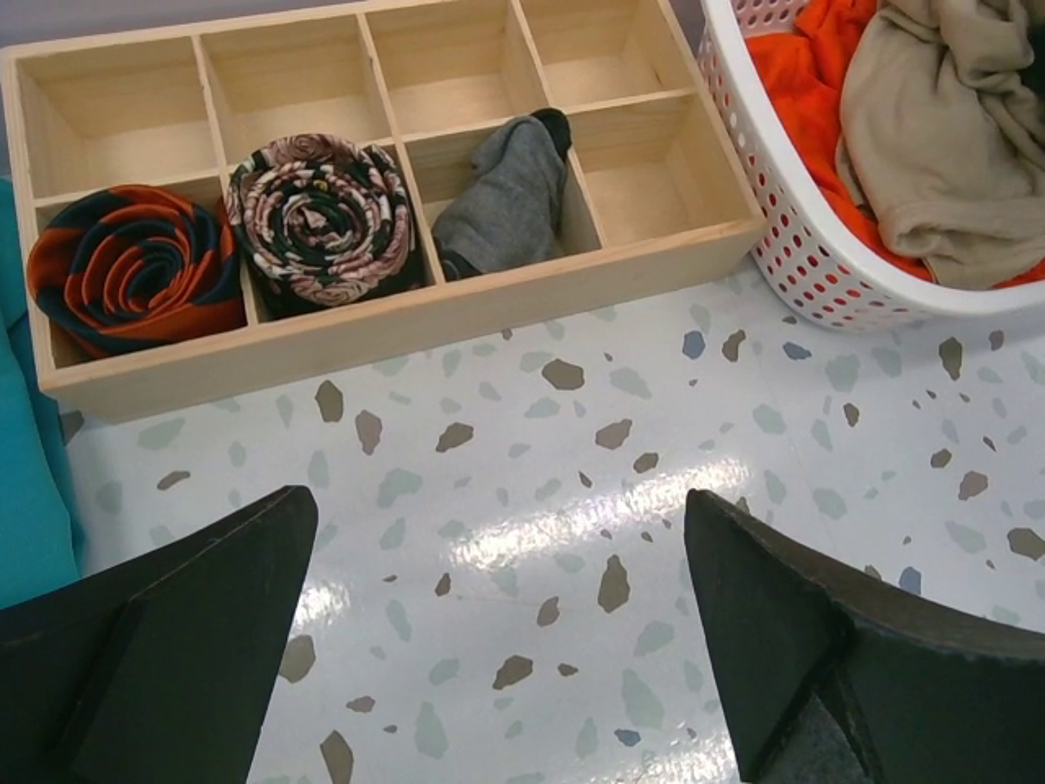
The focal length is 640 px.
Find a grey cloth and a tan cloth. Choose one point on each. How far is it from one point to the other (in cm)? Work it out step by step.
Grey cloth: pixel (502, 224), depth ≈ 28.4 cm
Tan cloth: pixel (941, 118), depth ≈ 30.4 cm
Gap in the image plane ≈ 21.9 cm
Depth gap = 30.4 − 28.4 = 2.0 cm
Distance = √(gap in the image plane² + depth gap²) = √(21.9² + 2.0²) = 22.0 cm
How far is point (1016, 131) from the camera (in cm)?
30.9
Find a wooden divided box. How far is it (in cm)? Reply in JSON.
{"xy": [165, 106], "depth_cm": 31.1}
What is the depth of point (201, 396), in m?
0.282
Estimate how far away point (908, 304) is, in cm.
25.8
